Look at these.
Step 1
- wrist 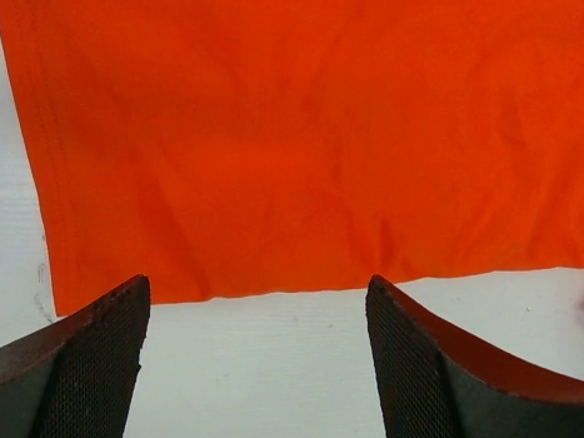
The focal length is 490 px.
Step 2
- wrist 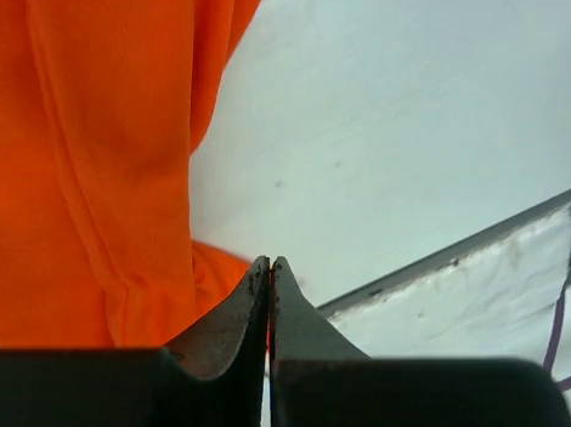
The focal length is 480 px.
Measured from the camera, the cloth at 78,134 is 0.174 metres away.
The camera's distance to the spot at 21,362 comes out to 0.041 metres.
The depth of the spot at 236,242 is 0.262 metres.
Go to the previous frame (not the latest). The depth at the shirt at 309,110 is 0.275 metres.
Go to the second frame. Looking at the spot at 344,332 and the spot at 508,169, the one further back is the spot at 344,332.
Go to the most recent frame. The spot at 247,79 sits 0.201 metres from the camera.
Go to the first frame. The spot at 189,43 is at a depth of 0.252 metres.
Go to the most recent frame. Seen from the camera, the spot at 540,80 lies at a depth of 0.245 metres.
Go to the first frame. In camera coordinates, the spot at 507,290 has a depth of 0.342 metres.
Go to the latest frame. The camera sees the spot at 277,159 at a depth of 0.233 metres.
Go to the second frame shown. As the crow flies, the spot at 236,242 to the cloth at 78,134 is 0.111 metres.
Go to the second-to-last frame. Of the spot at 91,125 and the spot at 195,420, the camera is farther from the spot at 195,420.
